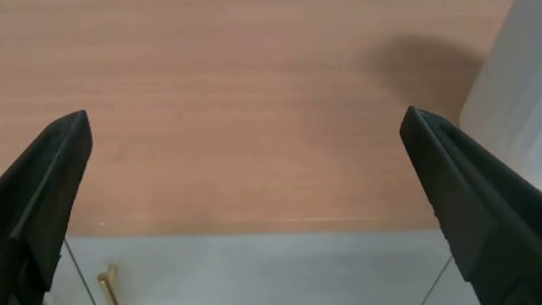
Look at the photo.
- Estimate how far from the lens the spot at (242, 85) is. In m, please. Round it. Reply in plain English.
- The depth is 0.51 m.
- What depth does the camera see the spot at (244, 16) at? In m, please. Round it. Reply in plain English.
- Looks like 0.65 m.
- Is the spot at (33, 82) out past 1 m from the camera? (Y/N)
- N
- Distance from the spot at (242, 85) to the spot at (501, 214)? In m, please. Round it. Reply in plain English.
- Around 0.43 m, point to point.
